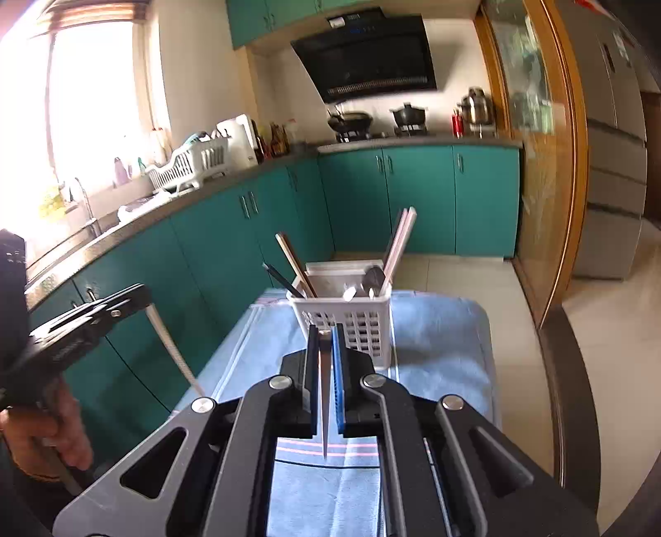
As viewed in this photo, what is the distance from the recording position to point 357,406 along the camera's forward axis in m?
0.07

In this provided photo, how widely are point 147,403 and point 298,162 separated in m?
1.32

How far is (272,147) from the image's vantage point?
1657 millimetres

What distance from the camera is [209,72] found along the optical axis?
1175 mm

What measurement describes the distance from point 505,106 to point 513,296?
1240 mm

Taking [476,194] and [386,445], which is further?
[476,194]

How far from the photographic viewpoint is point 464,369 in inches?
13.85

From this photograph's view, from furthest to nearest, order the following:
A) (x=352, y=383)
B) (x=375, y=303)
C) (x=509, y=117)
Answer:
1. (x=509, y=117)
2. (x=375, y=303)
3. (x=352, y=383)

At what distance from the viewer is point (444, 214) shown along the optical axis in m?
1.39

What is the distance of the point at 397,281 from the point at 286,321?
101.3cm

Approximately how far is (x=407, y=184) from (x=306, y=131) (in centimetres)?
104.0

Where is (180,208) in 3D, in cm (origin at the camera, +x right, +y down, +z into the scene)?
(-45.6, -18.7, 68.5)

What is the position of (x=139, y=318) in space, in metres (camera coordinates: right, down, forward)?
(-0.539, 0.143, 0.581)

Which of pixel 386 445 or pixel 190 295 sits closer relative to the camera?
pixel 386 445

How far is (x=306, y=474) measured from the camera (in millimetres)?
258

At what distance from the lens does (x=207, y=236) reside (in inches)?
32.13

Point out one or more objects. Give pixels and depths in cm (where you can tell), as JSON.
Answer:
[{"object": "white slotted utensil basket", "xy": [364, 326], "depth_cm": 35.5}, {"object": "blue towel", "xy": [438, 331], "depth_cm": 43.4}, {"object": "white chopstick", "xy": [174, 347]}, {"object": "wood-framed glass door", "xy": [537, 165]}, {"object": "dish rack", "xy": [190, 165], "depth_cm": 81.8}]

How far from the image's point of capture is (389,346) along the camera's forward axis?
14.91 inches
